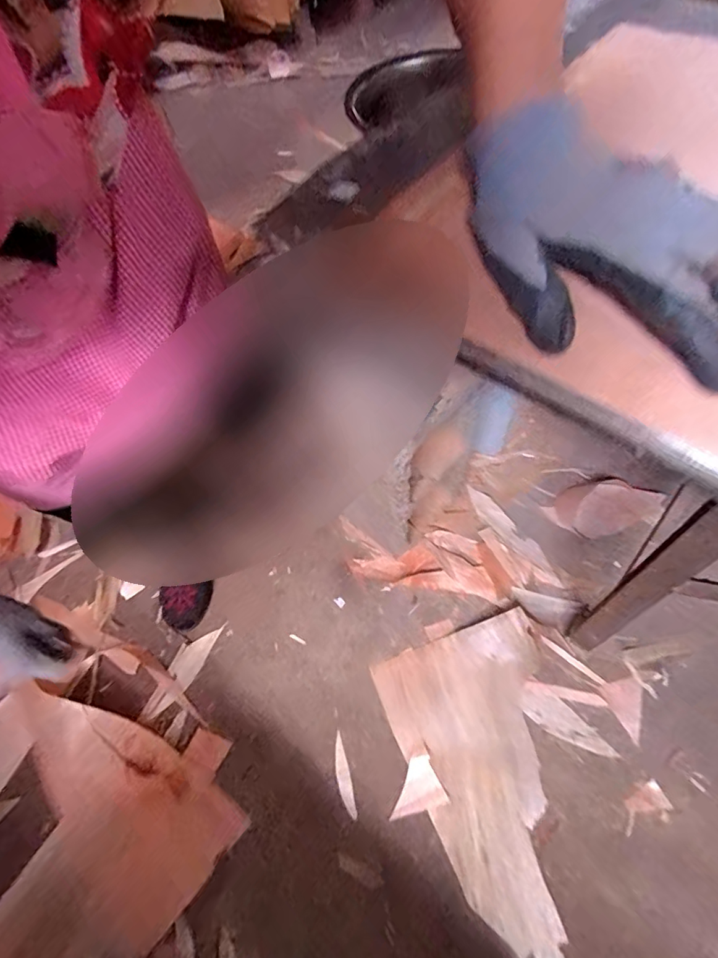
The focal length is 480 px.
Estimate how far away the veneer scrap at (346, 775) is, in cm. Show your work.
Edge pixels: (337, 730), (354, 821)
Physical span ≈ 14.7 cm
Apparent span = √((354 - 337)² + (821 - 730)²) = 93 px
Depth = focal length × physical span / apparent span = 480 × 14.7 / 93 = 75.9 cm
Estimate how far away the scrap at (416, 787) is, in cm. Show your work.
Edge pixels: (389, 817), (449, 800)
Physical span ≈ 9.7 cm
Apparent span = √((449 - 389)² + (817 - 800)²) = 62 px
Depth = focal length × physical span / apparent span = 480 × 9.7 / 62 = 75.1 cm
